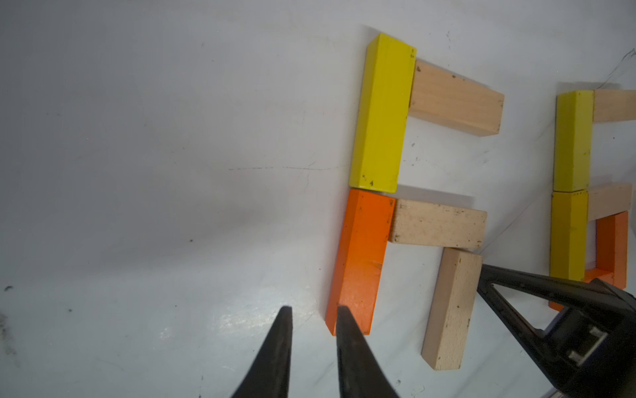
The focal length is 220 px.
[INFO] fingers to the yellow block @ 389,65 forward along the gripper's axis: 9 centimeters
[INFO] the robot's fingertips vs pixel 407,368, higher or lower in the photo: Higher
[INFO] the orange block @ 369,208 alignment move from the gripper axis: Right by 3 centimeters / up by 2 centimeters
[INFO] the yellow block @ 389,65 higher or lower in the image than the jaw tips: Higher
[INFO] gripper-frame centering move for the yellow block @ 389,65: Right by 5 centimeters / up by 9 centimeters
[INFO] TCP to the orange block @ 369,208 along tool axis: 6 centimeters
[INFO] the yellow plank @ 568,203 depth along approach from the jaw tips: 13 centimeters
